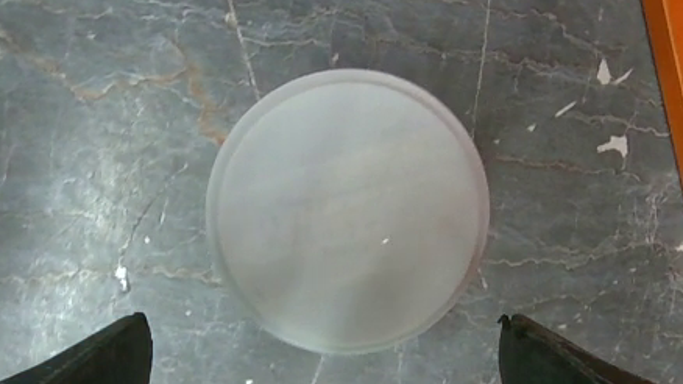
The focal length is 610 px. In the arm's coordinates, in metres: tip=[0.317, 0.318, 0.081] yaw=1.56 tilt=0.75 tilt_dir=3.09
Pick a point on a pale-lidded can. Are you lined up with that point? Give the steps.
Pale-lidded can: at (348, 208)
Going straight down, the gripper lands at: (322, 336)
Offset right in the image ≈ 0.006 m
Offset up in the image ≈ 0.031 m
Image right, in the arm's axes = (cos(yaw), sin(yaw)) = (cos(1.56), sin(1.56)) = (0.011, 1.000)
Image up, in the arm's axes = (-sin(yaw), cos(yaw)) = (-1.000, 0.011)
Move = offset right * image right + offset up * image up = 0.006 * (0.011, 1.000) + 0.031 * (-1.000, 0.011) = (-0.031, 0.006) m
Goal = tip + move = (0.317, 0.318) + (-0.031, 0.006) = (0.286, 0.324) m
Length of the move = sqrt((-0.031)^2 + 0.006^2) = 0.032 m
Lined up (within 0.02 m)? 0.032 >= 0.02, so no
